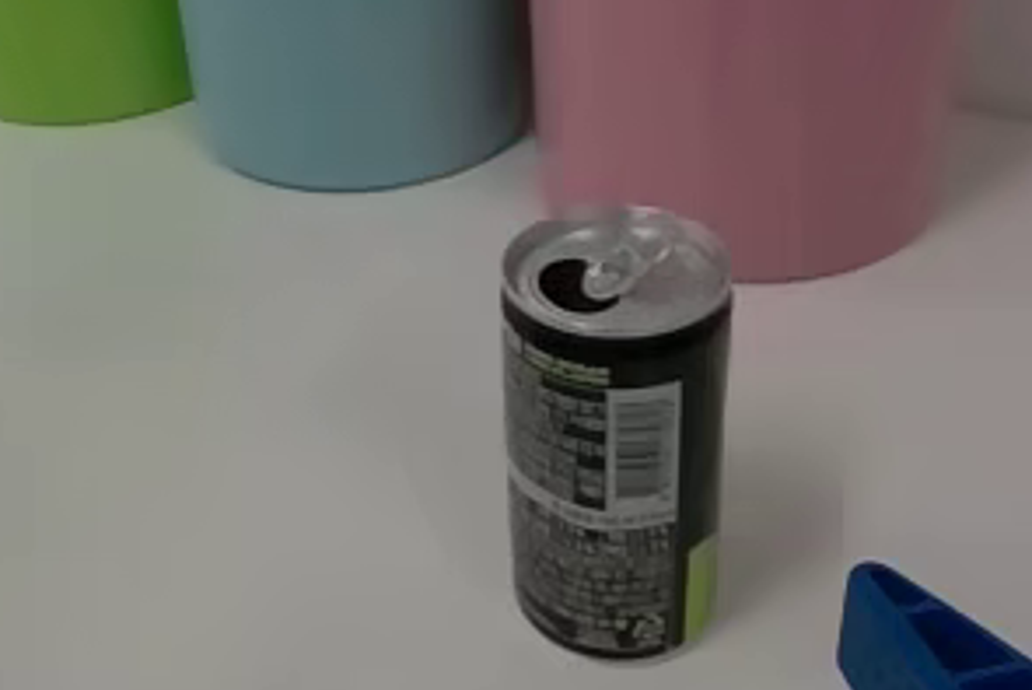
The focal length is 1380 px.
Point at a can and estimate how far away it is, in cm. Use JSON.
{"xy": [617, 355], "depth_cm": 29.5}
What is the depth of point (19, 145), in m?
0.636
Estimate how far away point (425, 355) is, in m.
0.465
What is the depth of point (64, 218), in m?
0.575
